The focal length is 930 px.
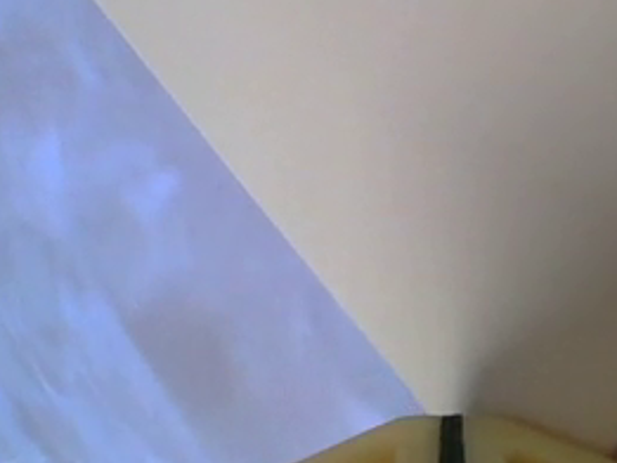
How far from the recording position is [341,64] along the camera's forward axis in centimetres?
9.3

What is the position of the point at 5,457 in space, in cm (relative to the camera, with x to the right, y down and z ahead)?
(-6.1, 4.5, 20.8)

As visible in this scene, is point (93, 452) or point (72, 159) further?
point (93, 452)

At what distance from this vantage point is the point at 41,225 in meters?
0.161

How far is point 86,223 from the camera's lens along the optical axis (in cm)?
14.8

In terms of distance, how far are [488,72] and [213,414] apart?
74 mm

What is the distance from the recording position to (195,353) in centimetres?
13.4

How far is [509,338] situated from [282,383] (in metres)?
0.040

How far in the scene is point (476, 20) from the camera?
0.255ft

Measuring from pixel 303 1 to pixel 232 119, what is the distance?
0.068 feet

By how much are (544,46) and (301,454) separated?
67 mm

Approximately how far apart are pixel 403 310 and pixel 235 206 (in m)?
0.028

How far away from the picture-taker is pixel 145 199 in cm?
13.1

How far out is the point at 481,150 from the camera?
0.082 m

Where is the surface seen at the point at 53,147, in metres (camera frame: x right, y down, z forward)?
(-0.038, -0.013, 0.148)

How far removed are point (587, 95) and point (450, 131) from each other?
1.6 cm

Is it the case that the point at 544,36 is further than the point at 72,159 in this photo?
No

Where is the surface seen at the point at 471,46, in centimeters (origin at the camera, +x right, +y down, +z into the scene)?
(1.4, -1.6, 7.9)

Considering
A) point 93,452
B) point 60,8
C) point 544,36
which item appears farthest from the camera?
point 93,452

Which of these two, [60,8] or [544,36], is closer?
[544,36]

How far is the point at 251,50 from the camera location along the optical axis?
0.339ft

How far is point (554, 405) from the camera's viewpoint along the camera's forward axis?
0.085m

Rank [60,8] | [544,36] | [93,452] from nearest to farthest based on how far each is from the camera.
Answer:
1. [544,36]
2. [60,8]
3. [93,452]
